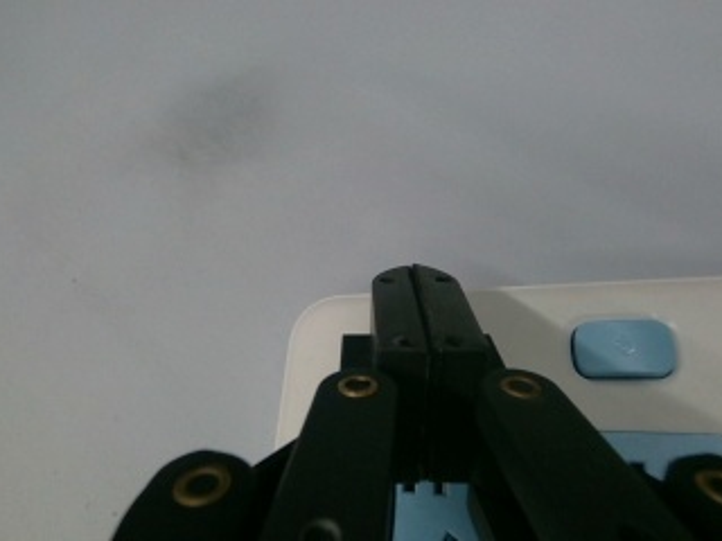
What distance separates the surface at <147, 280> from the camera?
~180 millimetres.
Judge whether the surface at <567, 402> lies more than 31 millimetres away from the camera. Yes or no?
Yes.
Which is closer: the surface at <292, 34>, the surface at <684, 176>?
The surface at <684, 176>.
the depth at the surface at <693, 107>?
~142 millimetres.
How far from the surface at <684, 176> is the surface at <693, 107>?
~25 millimetres.
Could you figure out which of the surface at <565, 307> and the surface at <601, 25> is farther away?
The surface at <601, 25>.
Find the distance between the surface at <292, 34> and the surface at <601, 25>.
~122 millimetres.
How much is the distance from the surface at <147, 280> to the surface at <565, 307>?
~144 millimetres.
